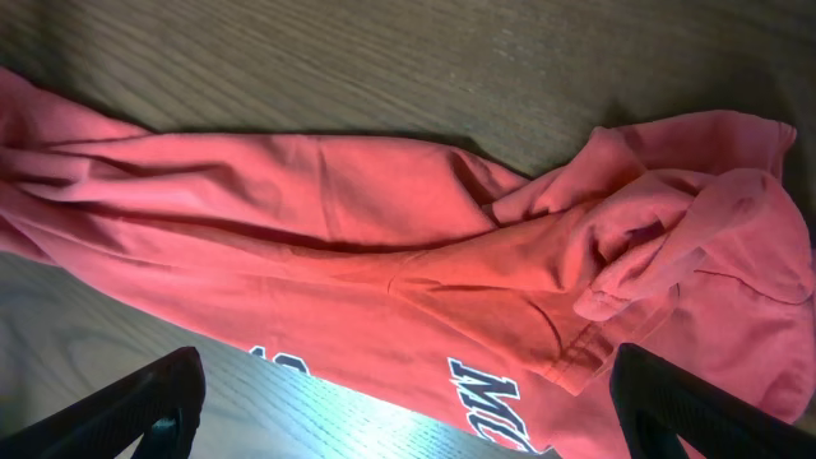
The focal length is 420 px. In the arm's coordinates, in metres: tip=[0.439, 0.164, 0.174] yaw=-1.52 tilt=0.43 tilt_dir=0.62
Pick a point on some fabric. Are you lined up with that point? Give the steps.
Fabric: pixel (446, 282)
Going straight down, the gripper lands at: (467, 272)
Error right in the picture ≈ -0.012 m
Error up in the picture ≈ -0.008 m
Picture right, in the arm's axes = (cos(yaw), sin(yaw)) = (cos(-1.52), sin(-1.52)) = (0.051, -0.999)
Picture up, in the arm's axes = (-sin(yaw), cos(yaw)) = (0.999, 0.051)
Move = error right × picture right + error up × picture up = -0.012 × (0.051, -0.999) + (-0.008) × (0.999, 0.051) = (-0.009, 0.012) m
New position = tip + move = (0.439, 0.164) + (-0.009, 0.012) = (0.430, 0.176) m
Length of the move = √((-0.009)² + 0.012²) = 0.015 m
Lined up (within 0.02 m)? 0.015 < 0.02, so yes
